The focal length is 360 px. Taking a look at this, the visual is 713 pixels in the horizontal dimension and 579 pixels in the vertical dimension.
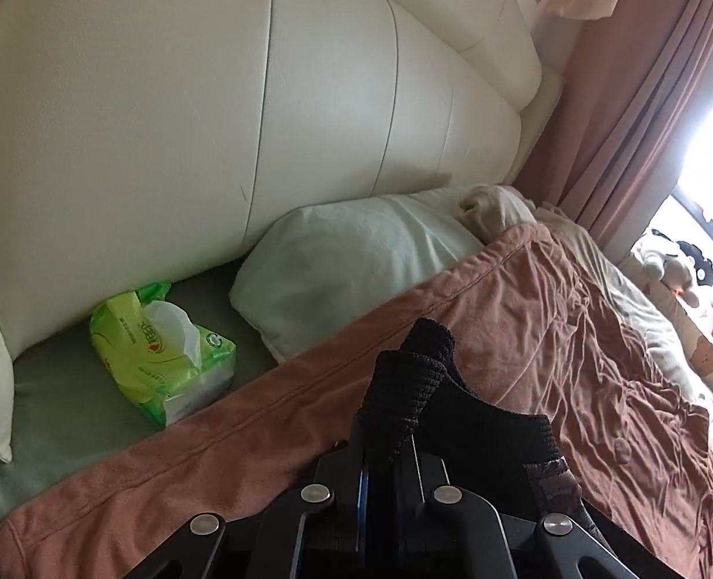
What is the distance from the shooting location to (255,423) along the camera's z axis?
0.873 feet

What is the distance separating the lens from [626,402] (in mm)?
527

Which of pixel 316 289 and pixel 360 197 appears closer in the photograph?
pixel 316 289

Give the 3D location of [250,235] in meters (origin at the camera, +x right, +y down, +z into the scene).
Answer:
(-0.110, -0.057, 0.359)

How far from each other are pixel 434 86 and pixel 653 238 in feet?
4.50

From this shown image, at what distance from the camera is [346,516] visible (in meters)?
0.07

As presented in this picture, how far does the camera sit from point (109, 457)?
0.20 meters

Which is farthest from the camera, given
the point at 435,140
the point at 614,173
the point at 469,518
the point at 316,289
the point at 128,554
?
the point at 614,173

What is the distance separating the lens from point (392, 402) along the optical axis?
0.10 metres

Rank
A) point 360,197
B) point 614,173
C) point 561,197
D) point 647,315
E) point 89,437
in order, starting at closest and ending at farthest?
point 89,437 < point 360,197 < point 647,315 < point 614,173 < point 561,197

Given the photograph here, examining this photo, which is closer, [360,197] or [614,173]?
[360,197]

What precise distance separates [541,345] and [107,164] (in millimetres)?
479

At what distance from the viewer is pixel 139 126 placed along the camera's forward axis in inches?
7.64

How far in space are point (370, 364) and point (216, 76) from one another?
273 mm

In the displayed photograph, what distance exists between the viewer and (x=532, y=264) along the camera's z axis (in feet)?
1.56

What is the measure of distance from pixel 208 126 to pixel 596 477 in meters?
0.63

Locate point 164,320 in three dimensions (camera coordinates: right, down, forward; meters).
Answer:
(-0.159, 0.021, 0.264)

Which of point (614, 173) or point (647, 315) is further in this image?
point (614, 173)

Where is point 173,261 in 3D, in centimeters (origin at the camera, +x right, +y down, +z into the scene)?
(-16.4, -2.9, 29.3)

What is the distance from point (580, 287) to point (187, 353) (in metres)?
0.68

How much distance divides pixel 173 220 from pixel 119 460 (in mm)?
194

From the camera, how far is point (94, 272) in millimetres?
225

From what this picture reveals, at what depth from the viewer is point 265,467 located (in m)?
0.24
